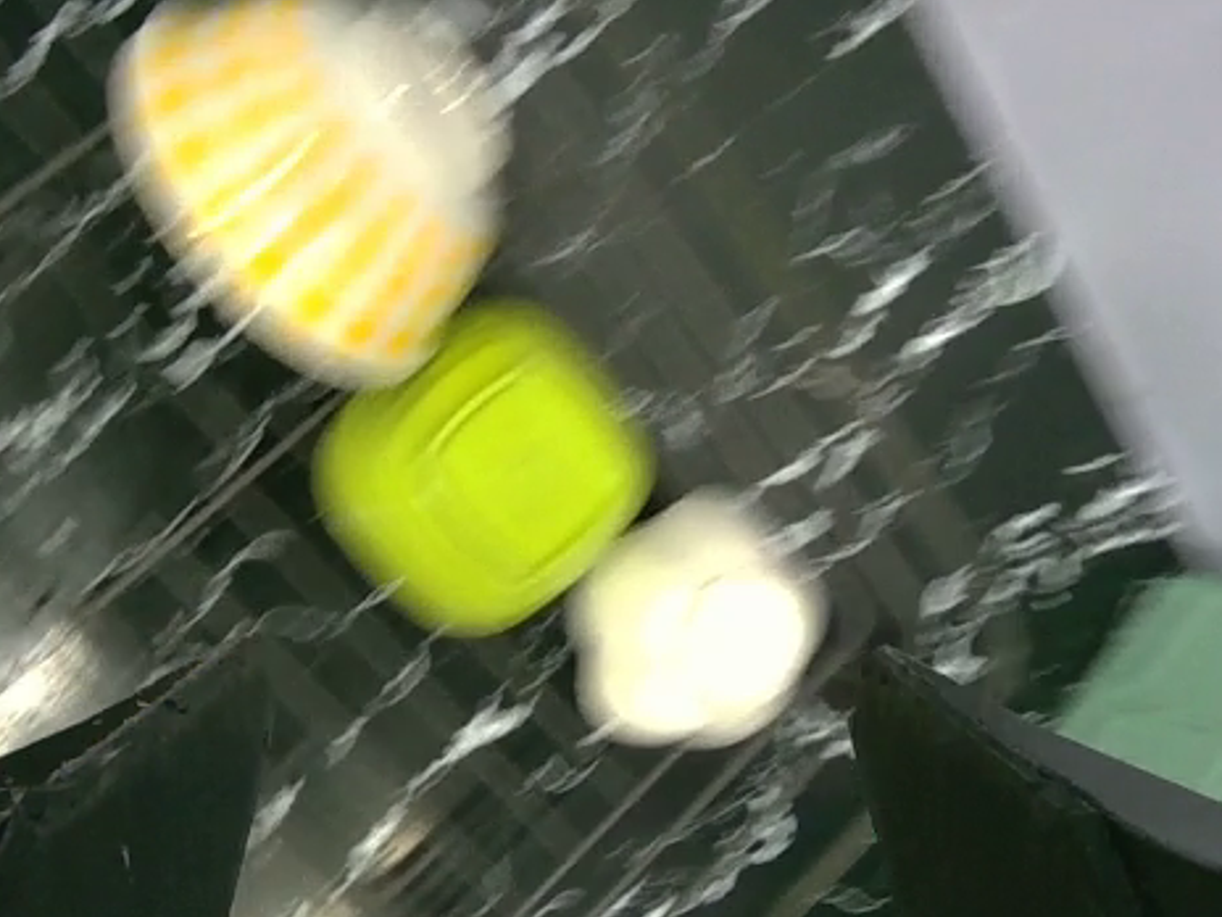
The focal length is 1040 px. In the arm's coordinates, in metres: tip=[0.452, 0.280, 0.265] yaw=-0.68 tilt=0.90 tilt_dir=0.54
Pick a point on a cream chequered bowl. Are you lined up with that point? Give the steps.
Cream chequered bowl: pixel (312, 138)
Where the gripper would land if lowered straight down: (298, 566)
Offset right in the picture ≈ -0.012 m
Offset up in the picture ≈ 0.115 m
Picture right, in the arm's axes = (cos(yaw), sin(yaw)) = (cos(-0.68), sin(-0.68)) = (0.778, -0.629)
Picture up, in the arm's axes = (-sin(yaw), cos(yaw)) = (0.629, 0.778)
Move = offset right × picture right + offset up × picture up = -0.012 × (0.778, -0.629) + 0.115 × (0.629, 0.778) = (0.063, 0.097) m
New position = tip + move = (0.452, 0.280) + (0.063, 0.097) = (0.515, 0.377) m
Distance to move = √(0.063² + 0.097²) = 0.116 m
Lined up (within 0.02 m)? 0.116 ≥ 0.02, so no
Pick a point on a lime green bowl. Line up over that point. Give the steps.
Lime green bowl: pixel (478, 486)
Where the gripper would land if lowered straight down: (298, 566)
Offset right in the picture ≈ 0.046 m
Offset up in the picture ≈ 0.028 m
Picture right, in the arm's axes = (cos(yaw), sin(yaw)) = (cos(-0.68), sin(-0.68)) = (0.778, -0.629)
Picture up, in the arm's axes = (-sin(yaw), cos(yaw)) = (0.629, 0.778)
Move = offset right × picture right + offset up × picture up = 0.046 × (0.778, -0.629) + 0.028 × (0.629, 0.778) = (0.053, -0.007) m
New position = tip + move = (0.452, 0.280) + (0.053, -0.007) = (0.505, 0.273) m
Distance to move = √(0.053² + (-0.007)²) = 0.053 m
Lined up before moving (within 0.02 m)? 0.053 ≥ 0.02, so no
